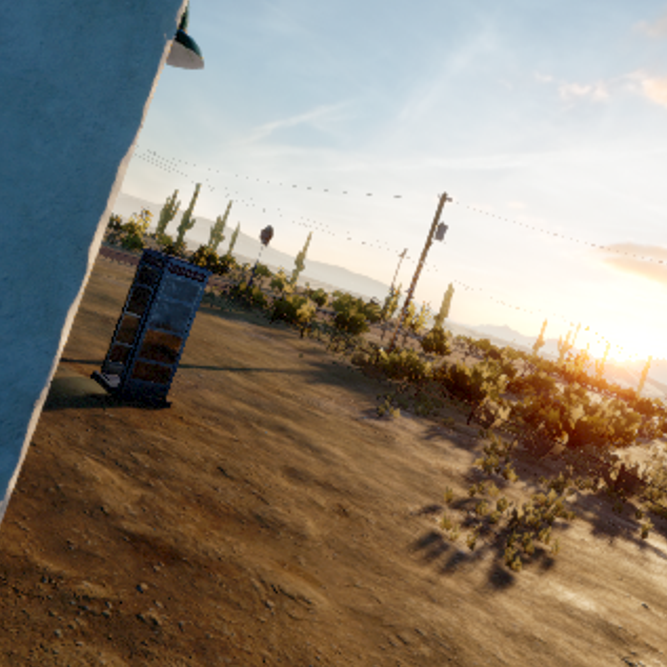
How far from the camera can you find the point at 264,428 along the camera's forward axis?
46.6 feet

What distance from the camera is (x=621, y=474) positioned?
22.3 m

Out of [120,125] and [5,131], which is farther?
[120,125]

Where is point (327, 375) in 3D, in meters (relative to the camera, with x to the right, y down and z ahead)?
(-0.45, 1.34, 24.67)

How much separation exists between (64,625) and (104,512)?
2.16 metres

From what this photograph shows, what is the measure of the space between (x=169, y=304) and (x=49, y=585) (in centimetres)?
690

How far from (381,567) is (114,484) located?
12.0 ft

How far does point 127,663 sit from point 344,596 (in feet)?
10.8

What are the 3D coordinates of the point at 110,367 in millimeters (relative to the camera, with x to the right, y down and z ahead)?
(-4372, 623, 12675)

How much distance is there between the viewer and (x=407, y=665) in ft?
23.5

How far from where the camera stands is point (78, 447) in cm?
898

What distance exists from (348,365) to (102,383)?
1834 centimetres

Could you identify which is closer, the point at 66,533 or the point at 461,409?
the point at 66,533

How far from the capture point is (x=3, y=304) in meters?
1.61

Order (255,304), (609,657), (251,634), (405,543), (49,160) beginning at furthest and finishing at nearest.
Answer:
(255,304) > (405,543) > (609,657) > (251,634) > (49,160)

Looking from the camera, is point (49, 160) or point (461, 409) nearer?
point (49, 160)

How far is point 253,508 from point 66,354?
6.37m

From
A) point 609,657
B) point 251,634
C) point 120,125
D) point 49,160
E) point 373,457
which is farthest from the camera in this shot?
point 373,457

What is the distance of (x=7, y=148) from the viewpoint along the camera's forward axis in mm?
1503

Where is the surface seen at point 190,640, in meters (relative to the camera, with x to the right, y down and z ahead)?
(-1.25, 2.50, 5.87)

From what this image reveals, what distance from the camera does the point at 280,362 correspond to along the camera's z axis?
23533mm

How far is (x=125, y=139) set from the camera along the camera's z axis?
5.60 ft

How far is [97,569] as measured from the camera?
630cm
